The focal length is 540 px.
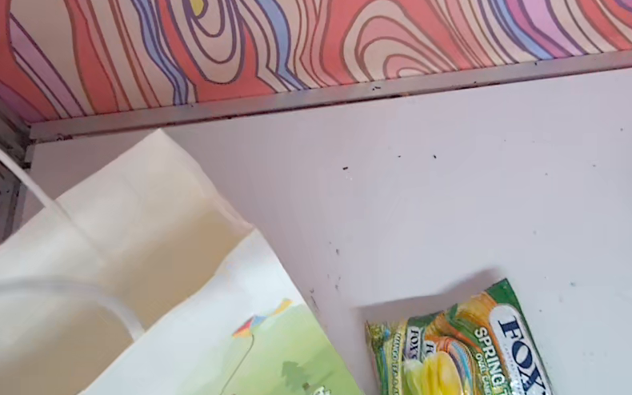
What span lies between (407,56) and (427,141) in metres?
0.10

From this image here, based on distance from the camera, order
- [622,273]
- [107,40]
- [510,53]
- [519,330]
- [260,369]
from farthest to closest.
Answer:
1. [510,53]
2. [107,40]
3. [622,273]
4. [519,330]
5. [260,369]

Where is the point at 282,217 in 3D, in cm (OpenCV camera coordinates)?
(-3.3, 1.7, 56.0)

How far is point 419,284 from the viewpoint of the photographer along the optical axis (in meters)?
0.52

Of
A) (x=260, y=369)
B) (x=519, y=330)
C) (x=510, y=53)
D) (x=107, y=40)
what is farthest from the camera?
(x=510, y=53)

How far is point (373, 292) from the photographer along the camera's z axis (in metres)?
0.52

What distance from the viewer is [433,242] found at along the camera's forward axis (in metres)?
0.53

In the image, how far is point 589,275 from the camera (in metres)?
0.50

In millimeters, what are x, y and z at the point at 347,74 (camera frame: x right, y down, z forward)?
(39, -138, 628)

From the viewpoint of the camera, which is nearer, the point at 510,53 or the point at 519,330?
the point at 519,330

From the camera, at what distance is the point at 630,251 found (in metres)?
0.51

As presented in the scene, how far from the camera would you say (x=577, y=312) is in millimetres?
492

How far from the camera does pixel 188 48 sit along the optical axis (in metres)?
0.57

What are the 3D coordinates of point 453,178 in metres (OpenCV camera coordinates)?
(0.145, -0.020, 0.558)

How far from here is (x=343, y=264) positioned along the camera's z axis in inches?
21.01

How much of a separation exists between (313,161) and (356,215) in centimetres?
7.6

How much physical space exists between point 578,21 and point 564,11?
0.085ft

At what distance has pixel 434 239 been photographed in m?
0.53

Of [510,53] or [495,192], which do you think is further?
[510,53]

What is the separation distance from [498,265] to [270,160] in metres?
0.26

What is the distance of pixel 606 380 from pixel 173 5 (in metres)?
0.51

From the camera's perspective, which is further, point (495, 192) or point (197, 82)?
point (197, 82)

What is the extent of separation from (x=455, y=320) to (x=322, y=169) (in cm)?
20.3
